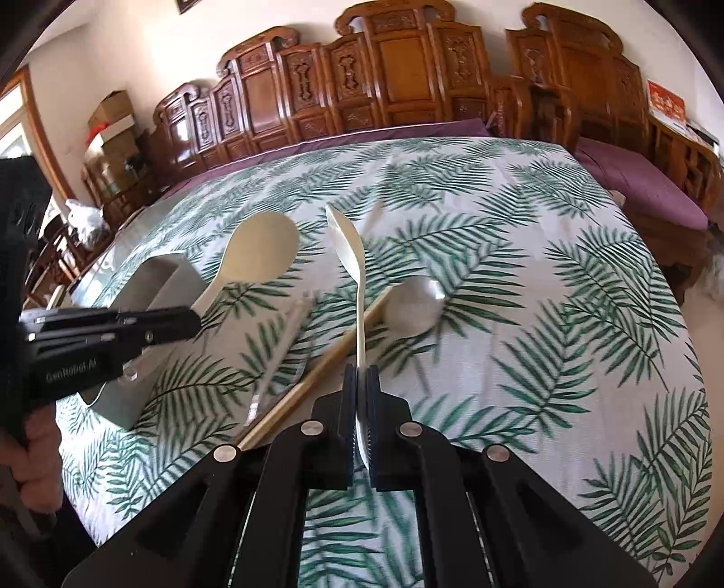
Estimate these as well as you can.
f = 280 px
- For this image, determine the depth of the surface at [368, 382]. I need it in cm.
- 10.6 centimetres.
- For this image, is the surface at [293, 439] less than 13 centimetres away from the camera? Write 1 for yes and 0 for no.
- 1
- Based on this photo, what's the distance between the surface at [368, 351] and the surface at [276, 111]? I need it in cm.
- 136.3 centimetres.
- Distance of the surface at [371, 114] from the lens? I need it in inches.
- 38.5 inches.
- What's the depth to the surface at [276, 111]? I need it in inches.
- 41.8 inches.
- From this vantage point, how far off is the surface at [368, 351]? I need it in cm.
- 19.7 centimetres.
